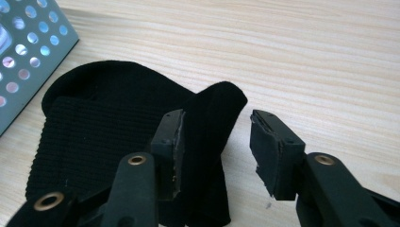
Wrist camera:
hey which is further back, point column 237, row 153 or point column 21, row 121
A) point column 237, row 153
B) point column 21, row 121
B)
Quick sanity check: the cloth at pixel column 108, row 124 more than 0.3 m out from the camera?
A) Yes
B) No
B)
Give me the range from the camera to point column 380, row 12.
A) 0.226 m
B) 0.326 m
A)
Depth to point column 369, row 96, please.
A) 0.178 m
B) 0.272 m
A)
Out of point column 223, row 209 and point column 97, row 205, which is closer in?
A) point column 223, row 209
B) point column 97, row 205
B)
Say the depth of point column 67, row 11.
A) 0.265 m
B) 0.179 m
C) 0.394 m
A)
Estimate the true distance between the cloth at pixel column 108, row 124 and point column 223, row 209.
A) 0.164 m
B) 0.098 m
B)
